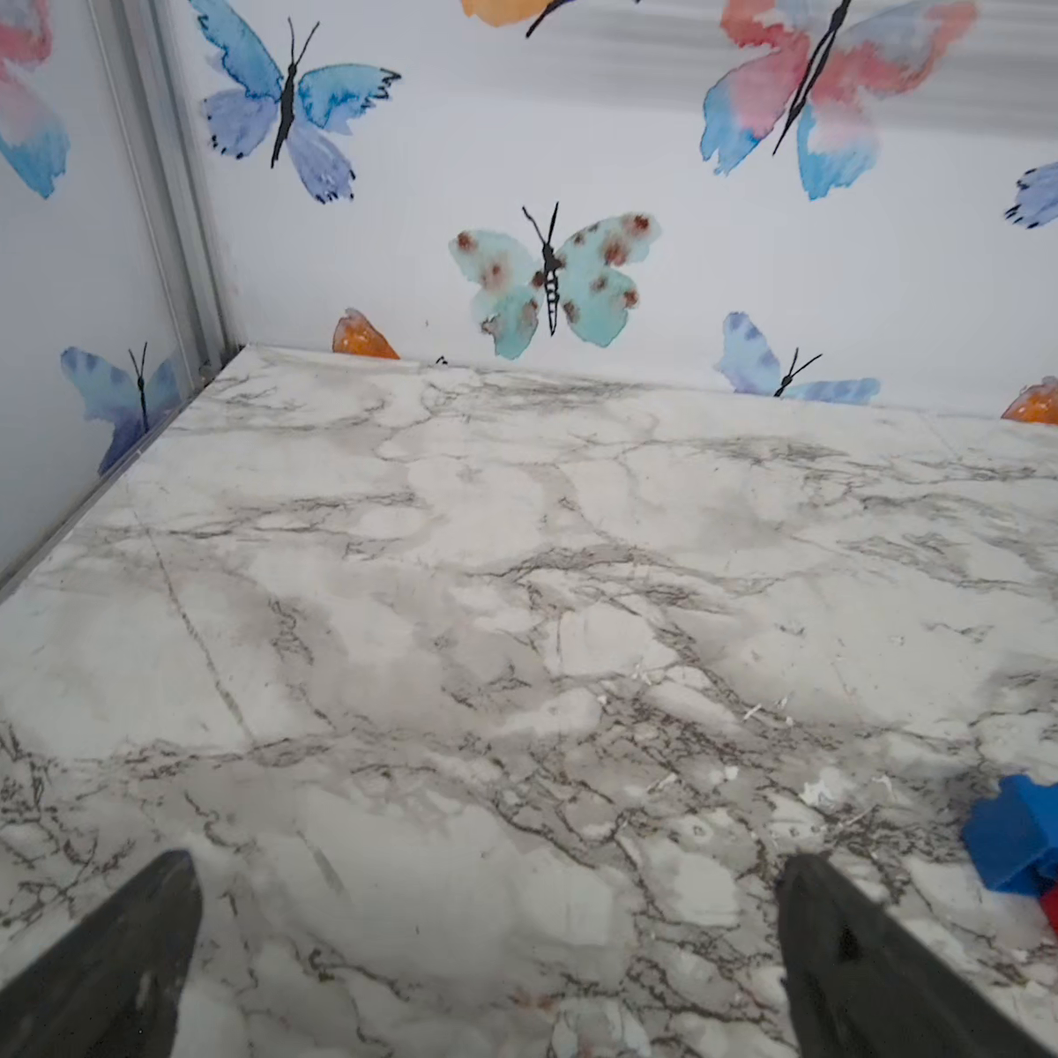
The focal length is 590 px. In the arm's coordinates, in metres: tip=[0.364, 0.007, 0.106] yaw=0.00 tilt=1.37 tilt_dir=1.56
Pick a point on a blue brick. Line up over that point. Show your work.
Blue brick: pixel (1037, 828)
Spot straight below the gripper: (464, 1055)
Gap right in the image ≈ 0.174 m
Gap up in the image ≈ 0.047 m
Image right, in the arm's axes = (cos(yaw), sin(yaw)) = (cos(0.00), sin(0.00)) = (1.000, 0.000)
Image up, in the arm's axes = (-sin(yaw), cos(yaw)) = (0.000, 1.000)
Move = gap right × image right + gap up × image up = 0.174 × (1.000, 0.000) + 0.047 × (0.000, 1.000) = (0.174, 0.047) m
Target = tip + move = (0.364, 0.007) + (0.174, 0.047) = (0.538, 0.054) m
Distance to move = √(0.174² + 0.047²) = 0.180 m
Already lined up (within 0.02 m)? 0.180 ≥ 0.02, so no
